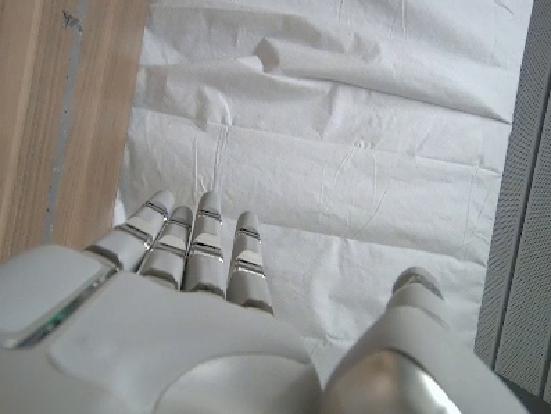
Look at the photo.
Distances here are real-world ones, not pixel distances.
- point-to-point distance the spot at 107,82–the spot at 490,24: 31.9 inches
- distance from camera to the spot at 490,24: 29.0 inches
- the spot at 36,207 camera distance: 12.0 inches
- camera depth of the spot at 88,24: 13.8 inches
